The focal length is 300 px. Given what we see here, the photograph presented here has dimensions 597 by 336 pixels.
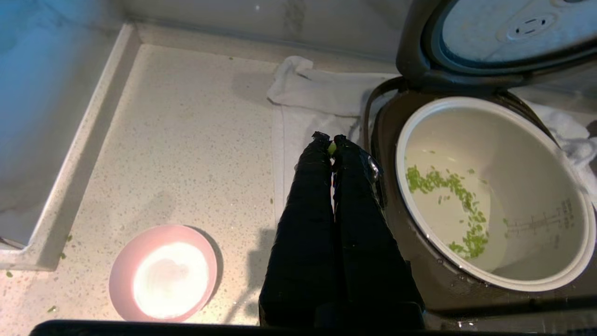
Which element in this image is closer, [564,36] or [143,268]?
[564,36]

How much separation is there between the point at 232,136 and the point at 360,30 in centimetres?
30.5

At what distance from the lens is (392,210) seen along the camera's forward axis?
325mm

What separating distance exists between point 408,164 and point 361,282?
418 millimetres

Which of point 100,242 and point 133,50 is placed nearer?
point 100,242

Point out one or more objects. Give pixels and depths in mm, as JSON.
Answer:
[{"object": "pot", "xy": [494, 280], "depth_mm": 282}, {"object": "white cloth", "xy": [317, 88], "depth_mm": 569}, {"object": "counter", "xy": [186, 139], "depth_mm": 499}, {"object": "bowl", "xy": [163, 275], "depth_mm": 399}]

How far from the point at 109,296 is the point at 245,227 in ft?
0.616

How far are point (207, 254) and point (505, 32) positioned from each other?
0.435 metres

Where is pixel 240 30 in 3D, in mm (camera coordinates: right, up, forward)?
(-107, 266, 569)

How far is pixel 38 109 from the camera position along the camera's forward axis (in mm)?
344

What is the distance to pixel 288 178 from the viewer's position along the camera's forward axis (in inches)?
19.44

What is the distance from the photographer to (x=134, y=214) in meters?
0.429

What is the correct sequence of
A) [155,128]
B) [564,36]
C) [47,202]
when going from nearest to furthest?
[564,36] → [47,202] → [155,128]

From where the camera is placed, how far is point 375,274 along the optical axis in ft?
0.243

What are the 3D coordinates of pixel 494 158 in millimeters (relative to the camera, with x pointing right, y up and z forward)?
(283, 20, 435)

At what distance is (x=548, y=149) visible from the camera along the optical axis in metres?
0.378

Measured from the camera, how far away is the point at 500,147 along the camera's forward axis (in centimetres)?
42.1

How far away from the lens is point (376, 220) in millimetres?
91
